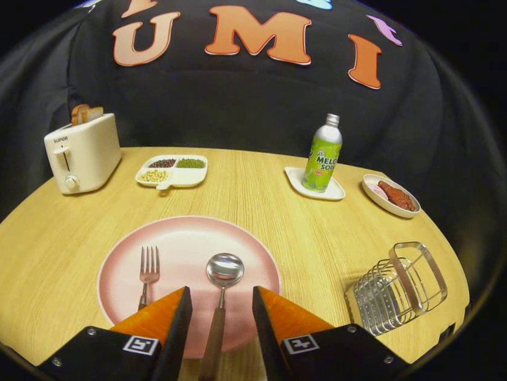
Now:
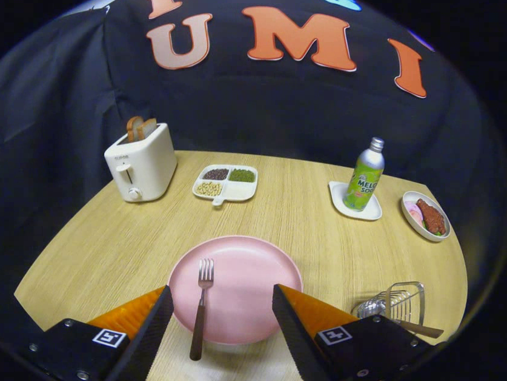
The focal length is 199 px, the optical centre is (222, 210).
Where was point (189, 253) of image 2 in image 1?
[126, 240]
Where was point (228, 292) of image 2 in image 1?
[179, 285]
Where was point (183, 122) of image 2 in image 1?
[132, 120]
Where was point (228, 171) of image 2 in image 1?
[176, 161]
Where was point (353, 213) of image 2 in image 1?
[315, 194]
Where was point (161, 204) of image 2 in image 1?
[100, 194]
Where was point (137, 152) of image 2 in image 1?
[78, 133]
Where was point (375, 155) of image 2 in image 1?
[331, 130]
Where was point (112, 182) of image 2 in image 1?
[52, 178]
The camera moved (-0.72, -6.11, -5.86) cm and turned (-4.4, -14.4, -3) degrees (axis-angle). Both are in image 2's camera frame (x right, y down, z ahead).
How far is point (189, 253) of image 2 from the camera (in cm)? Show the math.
In image 1: (126, 240)
Lens distortion: too large to triangulate
Depth ≈ 30.9 cm
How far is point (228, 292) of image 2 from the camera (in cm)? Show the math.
In image 1: (179, 285)
Lens distortion: too large to triangulate
Depth ≈ 27.1 cm
